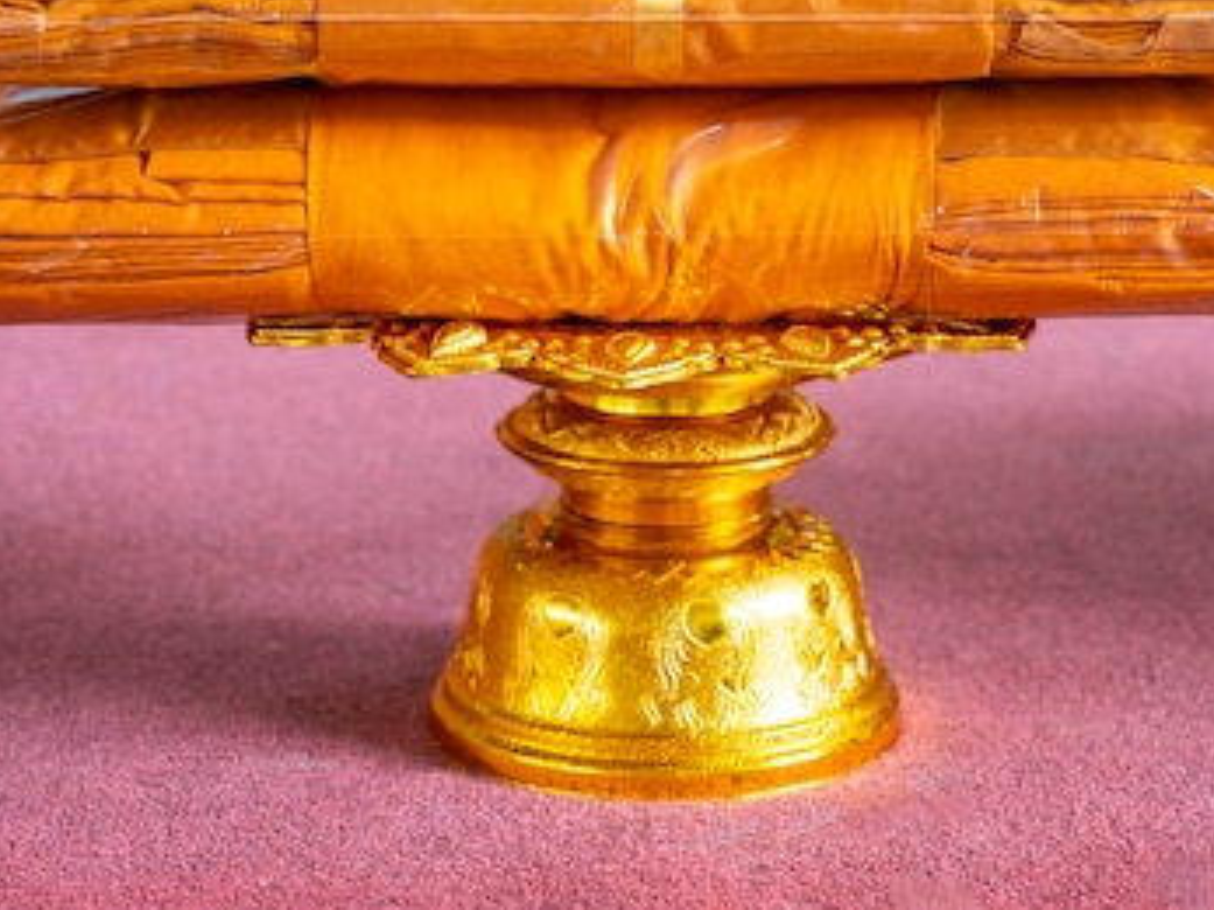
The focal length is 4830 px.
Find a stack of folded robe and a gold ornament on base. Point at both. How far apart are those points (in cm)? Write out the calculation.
Stack of folded robe: pixel (638, 71), depth ~ 127.1 cm
Gold ornament on base: pixel (662, 558), depth ~ 135.9 cm
Difference in the image plane ~ 13.5 cm
Depth difference = 135.9 - 127.1 = 8.8 cm
Straight-line distance = sqrt(difference in the image plane**2 + depth difference**2) = sqrt(13.5**2 + 8.8**2) = 16.1 cm
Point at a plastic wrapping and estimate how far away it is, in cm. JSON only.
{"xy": [631, 201], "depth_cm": 128.5}
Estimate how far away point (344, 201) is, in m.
1.29
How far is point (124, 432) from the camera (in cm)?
171.2
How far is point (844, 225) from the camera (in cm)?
129.0
